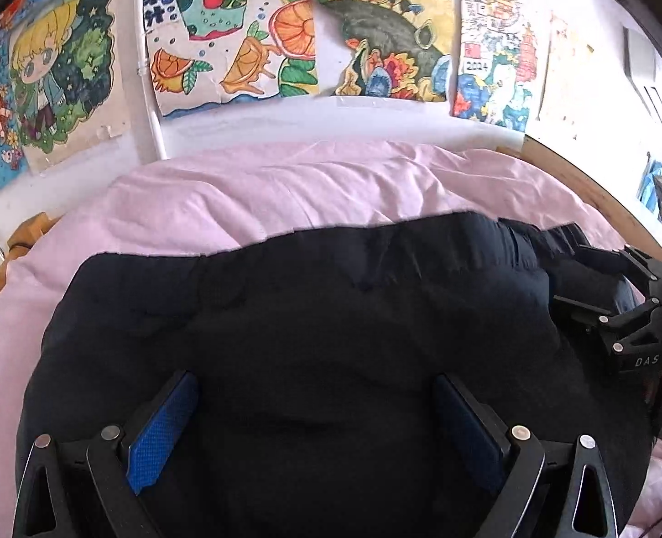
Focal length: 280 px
(1) Find the distance between the pink bed cover at (273,194) and the point at (175,251). Report lengths in centimetres. Reply in plain English.
Solution: distance from the pink bed cover at (273,194) to the point at (175,251) is roughly 11.8 centimetres
(2) Depth ordering question: the point at (310,85) in front of the pink bed cover at (273,194) relative to the camera?
Solution: no
(3) How far back from the lens is the point at (175,251) (centimetres)? Reply in plain English.
Solution: As far as I can tell, the point at (175,251) is 22.9 centimetres from the camera.
(4) What distance separates the point at (290,183) from the camera (centimetres)? Reply in plain English.
Solution: As far as I can tell, the point at (290,183) is 30.3 centimetres from the camera.
(5) What's the spatial distance between the point at (92,224) and the point at (310,85) (centimetres)? Reply in plain English.
Solution: Between the point at (92,224) and the point at (310,85), the distance is 36.9 centimetres.
